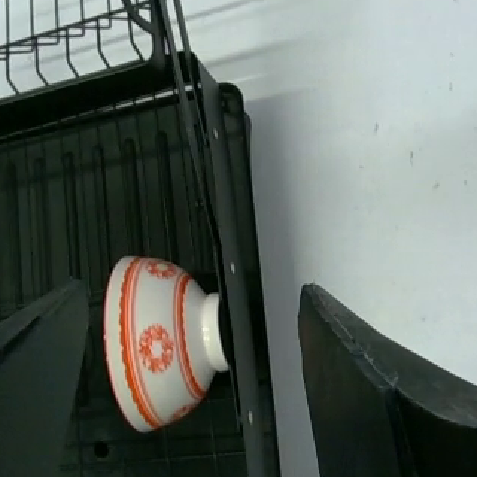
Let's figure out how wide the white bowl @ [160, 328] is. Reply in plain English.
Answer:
6.9 cm wide.
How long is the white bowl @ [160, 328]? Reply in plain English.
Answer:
10.0 cm, roughly.
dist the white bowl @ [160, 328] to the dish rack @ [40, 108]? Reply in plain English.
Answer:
~20.2 cm
